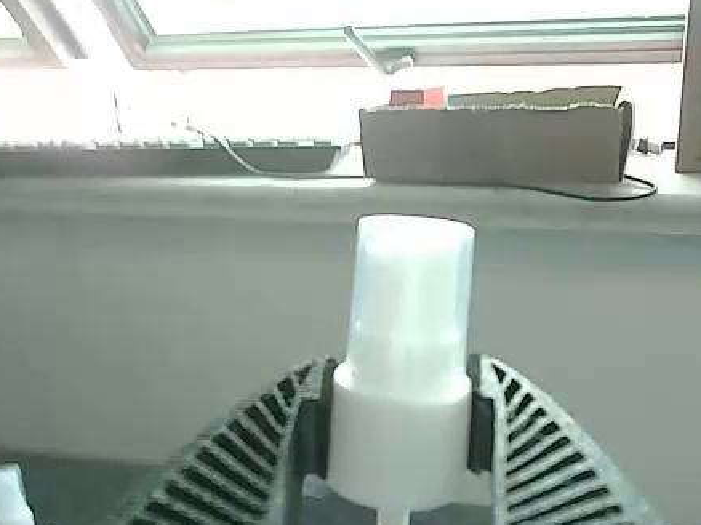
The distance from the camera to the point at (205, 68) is 101 cm.
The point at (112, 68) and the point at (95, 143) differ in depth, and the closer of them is the point at (95, 143).
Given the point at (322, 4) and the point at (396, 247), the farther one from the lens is the point at (322, 4).
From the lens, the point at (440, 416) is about 12 cm away.
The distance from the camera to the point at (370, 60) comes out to 90 cm.
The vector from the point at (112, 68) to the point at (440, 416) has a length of 107 cm.
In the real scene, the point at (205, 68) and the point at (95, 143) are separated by 45 cm, point to point.
